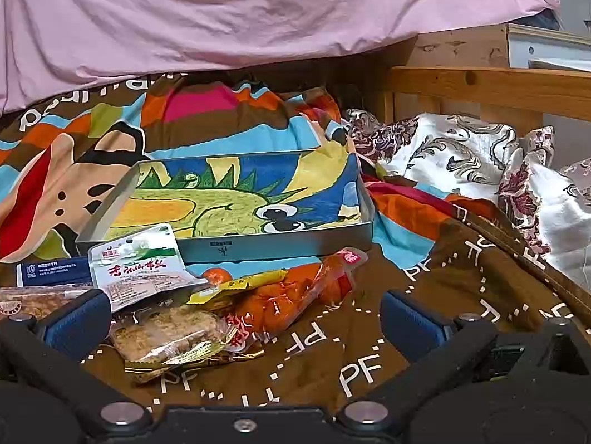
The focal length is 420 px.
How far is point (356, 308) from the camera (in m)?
0.332
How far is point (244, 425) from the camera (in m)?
0.054
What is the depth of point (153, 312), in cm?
33.1
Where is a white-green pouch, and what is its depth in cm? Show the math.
Pixel: (141, 268)
Endpoints: (93, 280), (180, 254)
Apparent size = √((180 − 93)² + (280 − 254)²) = 91 px
Real size ≈ 9.8 cm
Depth = focal length × real size ÷ apparent size = 420 × 9.8 ÷ 91 = 45.2 cm
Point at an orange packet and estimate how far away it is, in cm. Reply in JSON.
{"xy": [296, 293], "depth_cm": 32.6}
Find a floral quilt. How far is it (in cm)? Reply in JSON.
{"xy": [575, 198], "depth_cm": 27.7}
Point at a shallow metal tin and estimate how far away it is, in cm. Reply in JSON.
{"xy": [285, 243], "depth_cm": 45.1}
